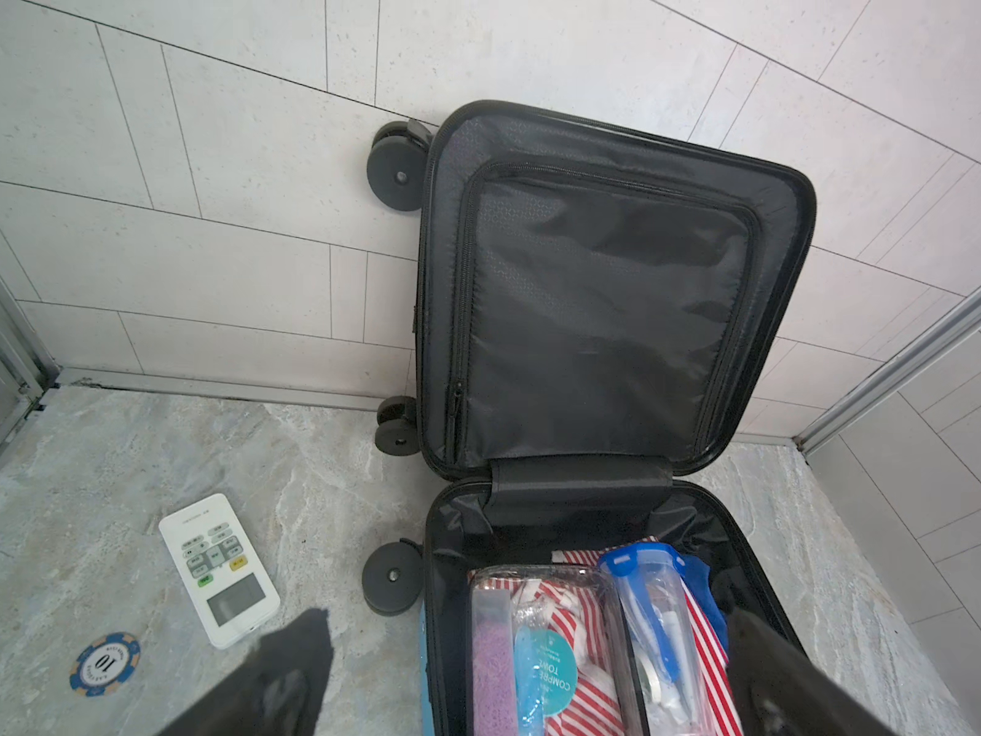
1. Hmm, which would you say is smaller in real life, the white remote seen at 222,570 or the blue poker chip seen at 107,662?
The blue poker chip.
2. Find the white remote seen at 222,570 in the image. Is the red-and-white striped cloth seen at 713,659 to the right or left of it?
Right.
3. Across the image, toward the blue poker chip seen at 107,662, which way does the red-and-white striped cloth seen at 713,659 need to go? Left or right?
Left.
